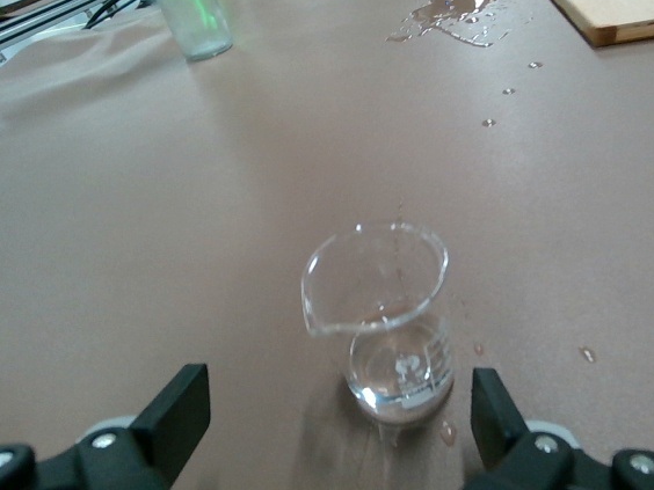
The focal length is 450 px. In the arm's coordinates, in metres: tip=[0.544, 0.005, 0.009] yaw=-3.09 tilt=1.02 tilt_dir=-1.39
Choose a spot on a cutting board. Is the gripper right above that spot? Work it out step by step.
Cutting board: pixel (615, 12)
Where the gripper would land: (352, 394)
Gap right in the picture: about 0.232 m
Gap up in the picture: about 0.321 m
Picture right, in the arm's axes = (cos(yaw), sin(yaw)) = (cos(-3.09), sin(-3.09)) = (-0.999, -0.052)
Picture up, in the arm's axes = (-sin(yaw), cos(yaw)) = (0.052, -0.999)
Move = gap right * picture right + gap up * picture up = 0.232 * (-0.999, -0.052) + 0.321 * (0.052, -0.999) = (-0.215, -0.333) m
Target = tip + move = (0.544, 0.005) + (-0.215, -0.333) = (0.329, -0.328) m
Length of the move = sqrt((-0.215)^2 + (-0.333)^2) = 0.396 m
Lined up (within 0.02 m)? 0.396 >= 0.02, so no
